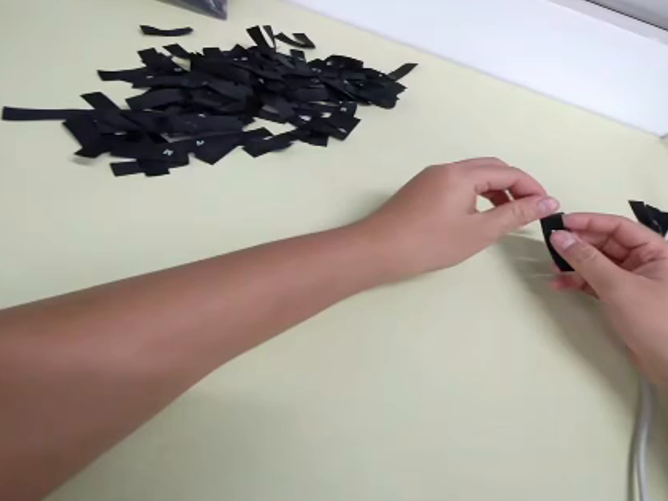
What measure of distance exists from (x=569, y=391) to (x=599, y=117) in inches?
17.46

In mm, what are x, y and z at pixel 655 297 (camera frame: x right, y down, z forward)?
(186, 39, 295)

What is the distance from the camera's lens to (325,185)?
1.265 ft

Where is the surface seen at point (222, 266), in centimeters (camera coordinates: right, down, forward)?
(-5.1, 0.7, 26.6)

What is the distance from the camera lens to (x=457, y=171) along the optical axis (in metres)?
0.30

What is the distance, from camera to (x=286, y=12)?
55.7 cm

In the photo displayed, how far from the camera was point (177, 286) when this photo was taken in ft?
0.84

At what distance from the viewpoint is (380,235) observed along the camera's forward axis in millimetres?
287

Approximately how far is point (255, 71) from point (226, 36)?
4.85 inches

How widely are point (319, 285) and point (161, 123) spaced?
0.22 m

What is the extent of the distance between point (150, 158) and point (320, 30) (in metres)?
0.32

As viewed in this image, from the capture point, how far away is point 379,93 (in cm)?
48.6

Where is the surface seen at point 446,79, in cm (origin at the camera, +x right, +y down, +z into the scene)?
(12.5, -25.4, 53.6)

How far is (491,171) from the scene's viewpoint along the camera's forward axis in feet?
1.01

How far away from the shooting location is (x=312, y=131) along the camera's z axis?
42.8 centimetres

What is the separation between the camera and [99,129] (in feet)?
1.24
